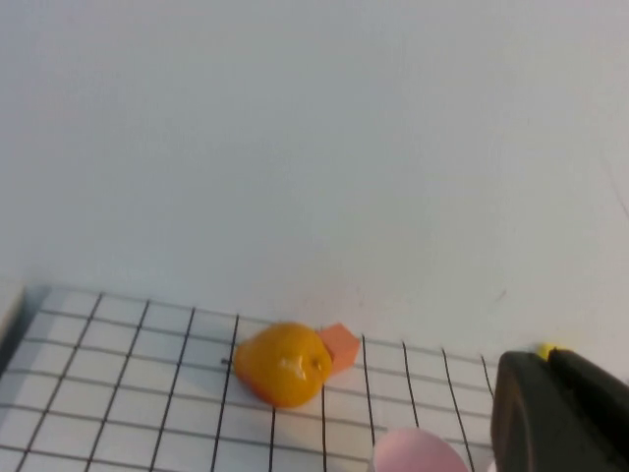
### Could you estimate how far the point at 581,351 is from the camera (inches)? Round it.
Somewhere near 28 in.

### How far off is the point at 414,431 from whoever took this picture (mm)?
Its depth is about 467 mm.

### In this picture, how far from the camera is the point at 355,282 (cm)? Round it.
64 cm, roughly.

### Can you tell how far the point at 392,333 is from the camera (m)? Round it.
The depth is 0.68 m.

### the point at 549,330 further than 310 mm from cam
Yes

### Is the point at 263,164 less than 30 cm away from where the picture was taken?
No

